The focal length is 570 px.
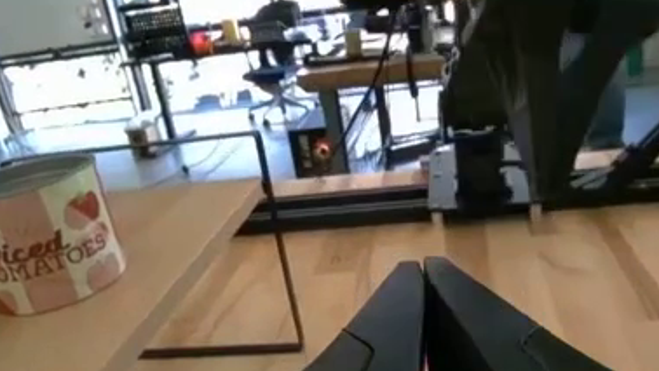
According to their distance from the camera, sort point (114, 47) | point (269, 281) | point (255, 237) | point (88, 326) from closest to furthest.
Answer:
point (88, 326) → point (269, 281) → point (255, 237) → point (114, 47)

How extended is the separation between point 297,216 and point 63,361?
46.9cm

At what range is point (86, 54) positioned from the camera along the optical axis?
4184mm

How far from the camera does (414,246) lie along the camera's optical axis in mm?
599

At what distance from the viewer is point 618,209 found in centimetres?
60.1

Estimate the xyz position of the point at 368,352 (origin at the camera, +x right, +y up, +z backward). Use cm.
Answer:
(0.5, -2.0, -6.8)

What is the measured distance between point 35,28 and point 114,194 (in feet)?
14.673

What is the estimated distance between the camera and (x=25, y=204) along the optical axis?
25.1 cm

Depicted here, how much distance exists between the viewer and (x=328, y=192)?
0.745 meters

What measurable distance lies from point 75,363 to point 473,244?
1.423 ft

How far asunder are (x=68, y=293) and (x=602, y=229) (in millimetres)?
498

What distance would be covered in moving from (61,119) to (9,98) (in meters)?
0.416

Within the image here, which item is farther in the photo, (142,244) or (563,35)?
(142,244)

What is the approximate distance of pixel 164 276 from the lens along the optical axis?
284 mm

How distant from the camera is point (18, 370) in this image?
0.740 ft

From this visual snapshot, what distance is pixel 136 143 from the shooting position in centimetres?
357.6

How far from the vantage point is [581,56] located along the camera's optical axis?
205 mm

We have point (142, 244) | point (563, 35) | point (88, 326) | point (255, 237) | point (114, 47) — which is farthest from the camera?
point (114, 47)

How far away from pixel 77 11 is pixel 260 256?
4.190 metres

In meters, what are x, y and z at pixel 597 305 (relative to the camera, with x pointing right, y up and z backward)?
(0.218, -0.098, -0.444)

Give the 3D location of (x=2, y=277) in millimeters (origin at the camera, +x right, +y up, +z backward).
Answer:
(-146, -41, -260)

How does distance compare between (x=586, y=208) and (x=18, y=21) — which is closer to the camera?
(x=586, y=208)

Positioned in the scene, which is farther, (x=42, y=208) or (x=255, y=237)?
(x=255, y=237)
